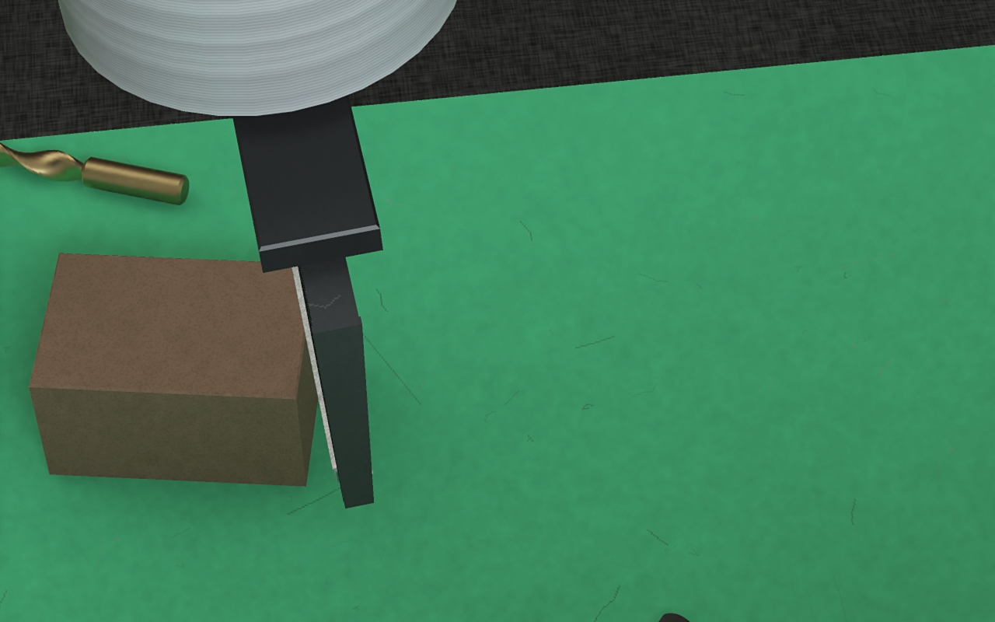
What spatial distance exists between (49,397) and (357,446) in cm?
44.9

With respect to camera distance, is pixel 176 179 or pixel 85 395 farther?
pixel 176 179

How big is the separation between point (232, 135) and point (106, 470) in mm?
167

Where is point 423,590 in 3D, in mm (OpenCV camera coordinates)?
(-25, 94, 898)

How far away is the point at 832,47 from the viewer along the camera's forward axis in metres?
2.239

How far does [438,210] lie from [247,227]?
72mm

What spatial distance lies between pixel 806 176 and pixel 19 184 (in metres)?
0.299

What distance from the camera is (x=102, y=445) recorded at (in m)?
0.915

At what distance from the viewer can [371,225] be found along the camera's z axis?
1.365ft

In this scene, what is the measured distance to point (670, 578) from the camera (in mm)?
900

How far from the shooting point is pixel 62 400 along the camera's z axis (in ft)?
2.941

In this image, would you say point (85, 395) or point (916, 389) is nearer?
point (85, 395)

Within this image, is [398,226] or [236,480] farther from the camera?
[398,226]

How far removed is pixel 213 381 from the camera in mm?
892

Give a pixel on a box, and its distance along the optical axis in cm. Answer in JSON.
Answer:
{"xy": [174, 372], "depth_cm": 89.4}

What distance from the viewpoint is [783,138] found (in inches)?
40.51

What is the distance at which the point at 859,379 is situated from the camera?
0.954 m

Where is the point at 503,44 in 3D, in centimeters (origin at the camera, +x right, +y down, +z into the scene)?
(0.5, -22.3, 224.5)
